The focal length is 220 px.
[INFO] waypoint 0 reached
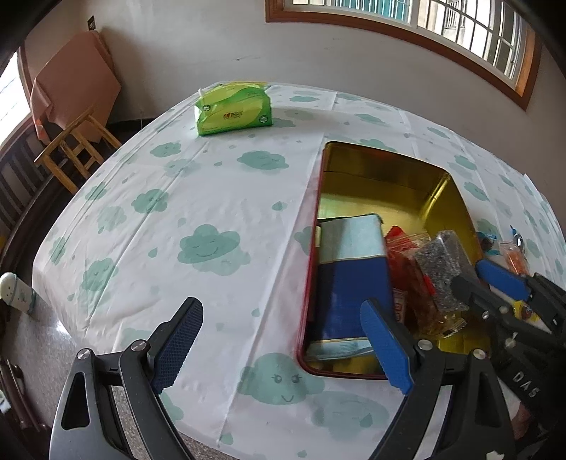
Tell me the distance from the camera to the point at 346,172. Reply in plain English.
From the viewpoint of this photo, the point at 346,172 is 26.4 cm away.
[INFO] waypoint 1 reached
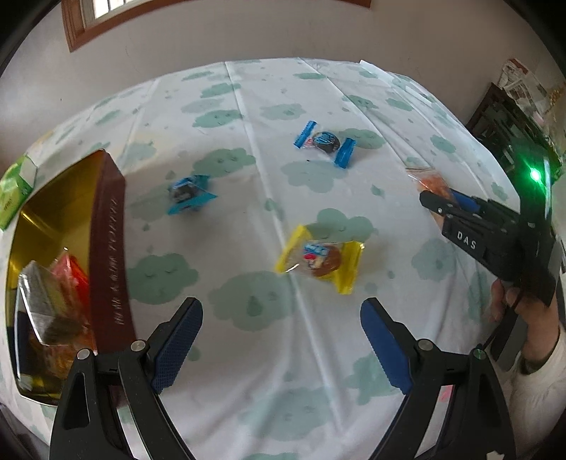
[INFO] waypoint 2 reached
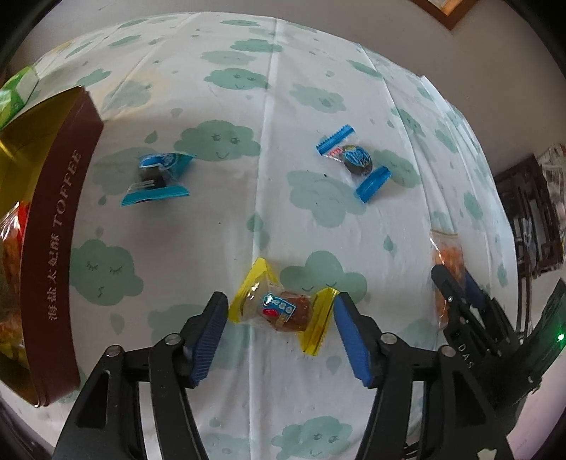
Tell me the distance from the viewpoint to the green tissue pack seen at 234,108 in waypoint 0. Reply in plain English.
In camera coordinates, the green tissue pack seen at 234,108 in waypoint 0 has a depth of 31.0 cm.
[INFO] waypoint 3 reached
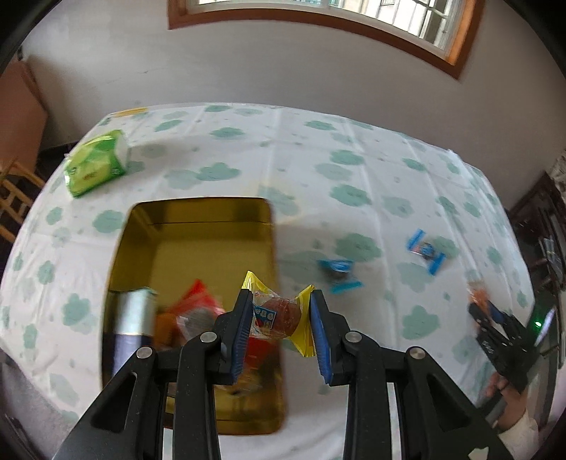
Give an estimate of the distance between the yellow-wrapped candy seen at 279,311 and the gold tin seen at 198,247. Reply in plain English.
The distance separating the yellow-wrapped candy seen at 279,311 and the gold tin seen at 198,247 is roughly 18.0 cm.
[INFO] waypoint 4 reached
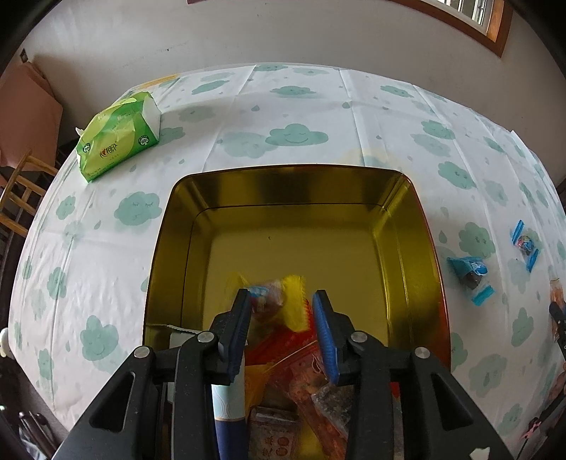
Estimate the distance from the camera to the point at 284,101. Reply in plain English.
The point at 284,101 sits 26.4 cm from the camera.
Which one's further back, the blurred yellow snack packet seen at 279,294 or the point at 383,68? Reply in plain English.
From the camera's viewpoint, the farther of the blurred yellow snack packet seen at 279,294 and the point at 383,68 is the point at 383,68.
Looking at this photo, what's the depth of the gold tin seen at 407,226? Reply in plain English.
The camera's distance to the gold tin seen at 407,226 comes out to 14.4 cm.
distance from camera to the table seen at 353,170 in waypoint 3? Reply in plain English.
The camera sees the table seen at 353,170 in waypoint 3 at a depth of 36.0 cm.
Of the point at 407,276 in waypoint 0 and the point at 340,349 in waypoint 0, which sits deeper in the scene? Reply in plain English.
Out of the point at 407,276 in waypoint 0 and the point at 340,349 in waypoint 0, the one further from the camera is the point at 407,276 in waypoint 0.
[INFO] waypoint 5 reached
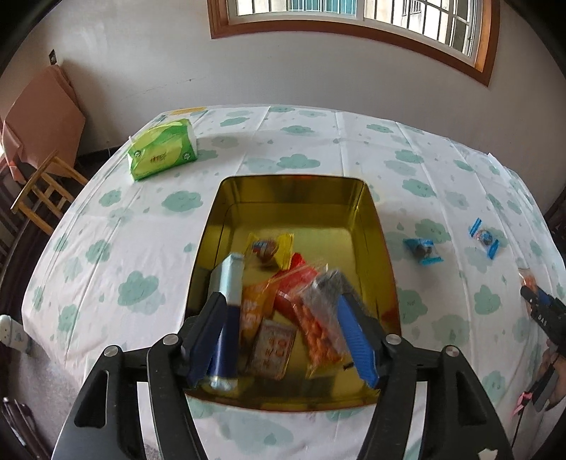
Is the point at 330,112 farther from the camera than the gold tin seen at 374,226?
yes
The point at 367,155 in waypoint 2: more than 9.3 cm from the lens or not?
yes
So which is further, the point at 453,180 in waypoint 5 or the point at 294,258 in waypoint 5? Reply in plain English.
Of the point at 453,180 in waypoint 5 and the point at 294,258 in waypoint 5, the more remote from the camera is the point at 453,180 in waypoint 5.
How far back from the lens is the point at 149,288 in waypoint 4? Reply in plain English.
The point at 149,288 in waypoint 4 has a depth from the camera of 10.9 cm.
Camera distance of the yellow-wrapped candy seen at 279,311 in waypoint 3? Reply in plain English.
Measured from the camera, the yellow-wrapped candy seen at 279,311 in waypoint 3 is 11.1 cm away.
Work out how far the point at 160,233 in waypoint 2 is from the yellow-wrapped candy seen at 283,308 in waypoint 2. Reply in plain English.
The distance from the point at 160,233 in waypoint 2 to the yellow-wrapped candy seen at 283,308 in waypoint 2 is 9.1 cm.
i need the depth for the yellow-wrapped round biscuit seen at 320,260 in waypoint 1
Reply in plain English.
The distance from the camera to the yellow-wrapped round biscuit seen at 320,260 in waypoint 1 is 14.8 cm.
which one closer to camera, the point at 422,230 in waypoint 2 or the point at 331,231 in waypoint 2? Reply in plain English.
Of the point at 422,230 in waypoint 2 and the point at 331,231 in waypoint 2, the lower depth value goes to the point at 331,231 in waypoint 2.
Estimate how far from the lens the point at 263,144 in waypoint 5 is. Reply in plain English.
The point at 263,144 in waypoint 5 appears at a camera distance of 37.9 cm.
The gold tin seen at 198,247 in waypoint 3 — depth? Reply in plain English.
By my estimate, the gold tin seen at 198,247 in waypoint 3 is 25.6 cm from the camera.
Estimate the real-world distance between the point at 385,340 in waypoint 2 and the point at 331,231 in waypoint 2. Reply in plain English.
The distance separating the point at 385,340 in waypoint 2 and the point at 331,231 in waypoint 2 is roughly 9.8 cm.
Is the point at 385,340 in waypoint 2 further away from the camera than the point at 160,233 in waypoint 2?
no
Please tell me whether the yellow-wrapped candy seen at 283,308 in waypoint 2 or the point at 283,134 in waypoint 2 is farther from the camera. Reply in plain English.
Of the pair the yellow-wrapped candy seen at 283,308 in waypoint 2 and the point at 283,134 in waypoint 2, the one farther out is the point at 283,134 in waypoint 2.
